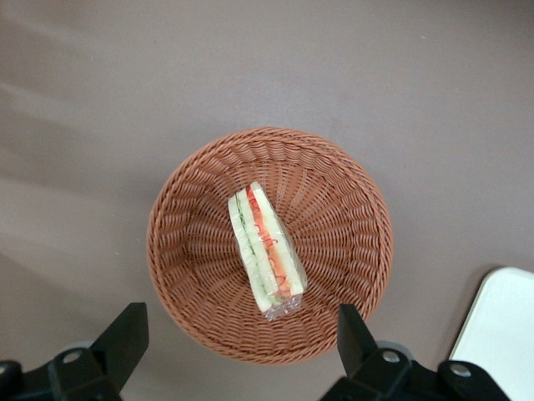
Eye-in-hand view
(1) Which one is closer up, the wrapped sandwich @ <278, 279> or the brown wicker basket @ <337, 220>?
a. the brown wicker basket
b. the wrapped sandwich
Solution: b
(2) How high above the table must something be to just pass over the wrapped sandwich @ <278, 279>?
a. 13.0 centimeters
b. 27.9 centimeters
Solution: a
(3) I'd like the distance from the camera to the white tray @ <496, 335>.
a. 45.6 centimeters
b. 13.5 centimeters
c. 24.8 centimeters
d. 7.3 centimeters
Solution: a
